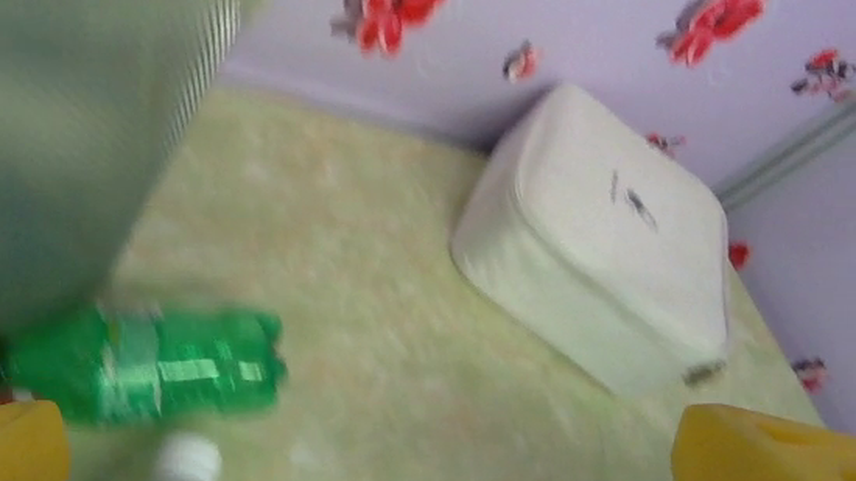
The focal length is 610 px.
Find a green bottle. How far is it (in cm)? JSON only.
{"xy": [142, 371], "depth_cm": 29.8}
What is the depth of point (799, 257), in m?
0.78
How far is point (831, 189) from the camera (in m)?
0.76
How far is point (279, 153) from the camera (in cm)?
51.4
